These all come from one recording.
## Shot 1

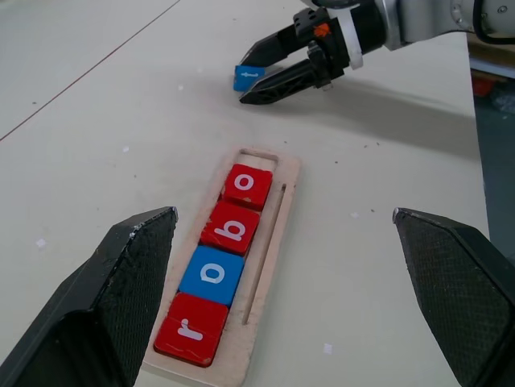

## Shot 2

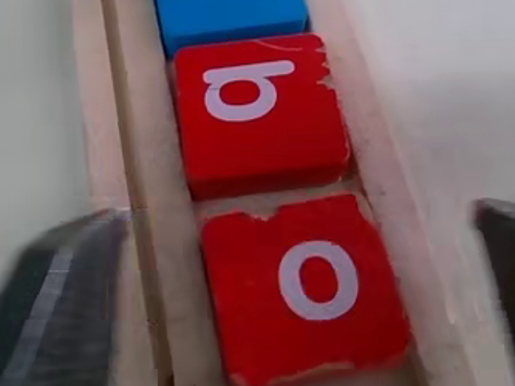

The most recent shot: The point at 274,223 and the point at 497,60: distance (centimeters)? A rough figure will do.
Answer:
7cm.
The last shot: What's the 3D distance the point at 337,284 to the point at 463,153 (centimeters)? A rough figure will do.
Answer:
5cm.
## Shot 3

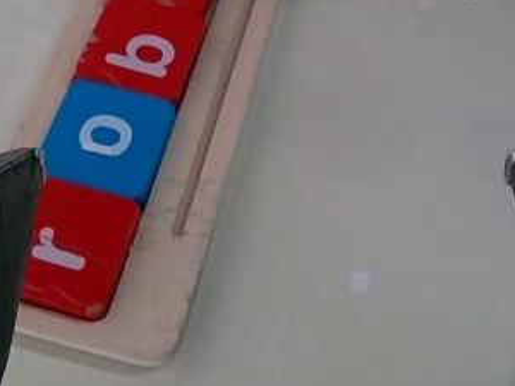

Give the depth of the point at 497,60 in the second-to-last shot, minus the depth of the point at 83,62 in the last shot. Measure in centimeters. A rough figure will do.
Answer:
-5cm.
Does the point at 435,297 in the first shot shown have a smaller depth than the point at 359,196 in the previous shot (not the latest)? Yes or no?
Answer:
Yes.
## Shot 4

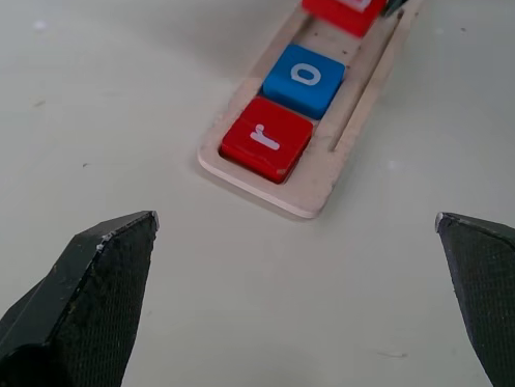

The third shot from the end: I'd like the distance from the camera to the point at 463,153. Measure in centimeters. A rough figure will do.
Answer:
13cm.
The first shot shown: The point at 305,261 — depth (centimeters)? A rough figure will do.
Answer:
21cm.
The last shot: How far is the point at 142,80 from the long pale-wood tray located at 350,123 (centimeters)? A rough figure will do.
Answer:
10cm.
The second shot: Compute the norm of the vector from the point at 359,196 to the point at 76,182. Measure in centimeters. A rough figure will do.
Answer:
6cm.
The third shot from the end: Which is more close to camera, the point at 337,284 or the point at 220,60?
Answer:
The point at 337,284.
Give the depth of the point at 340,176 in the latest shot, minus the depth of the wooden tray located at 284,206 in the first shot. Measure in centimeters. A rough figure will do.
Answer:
-5cm.
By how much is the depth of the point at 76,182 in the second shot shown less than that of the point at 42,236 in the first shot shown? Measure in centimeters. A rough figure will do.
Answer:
8cm.
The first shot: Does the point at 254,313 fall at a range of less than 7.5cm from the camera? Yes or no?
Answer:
No.
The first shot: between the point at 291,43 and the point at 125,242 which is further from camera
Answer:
The point at 291,43.
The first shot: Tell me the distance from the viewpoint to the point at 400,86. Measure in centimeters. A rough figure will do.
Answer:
34cm.
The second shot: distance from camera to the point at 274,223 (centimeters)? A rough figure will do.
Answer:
11cm.
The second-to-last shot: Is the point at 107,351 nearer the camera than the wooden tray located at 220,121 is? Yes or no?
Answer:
Yes.
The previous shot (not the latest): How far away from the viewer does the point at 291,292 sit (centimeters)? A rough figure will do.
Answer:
17cm.
